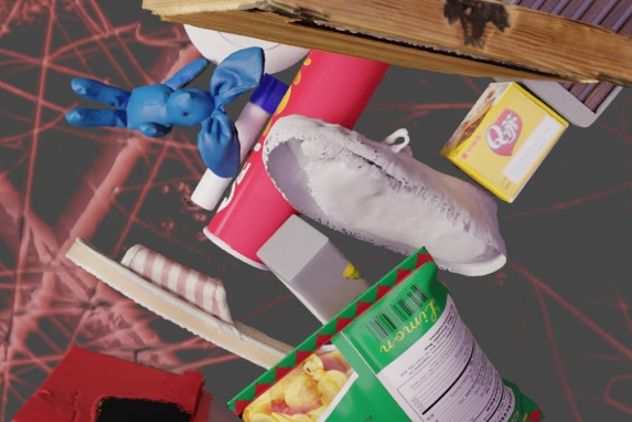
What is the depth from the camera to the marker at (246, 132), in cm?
91.6
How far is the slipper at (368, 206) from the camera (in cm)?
86.2
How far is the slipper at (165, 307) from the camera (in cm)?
88.7
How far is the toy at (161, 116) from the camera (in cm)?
88.8
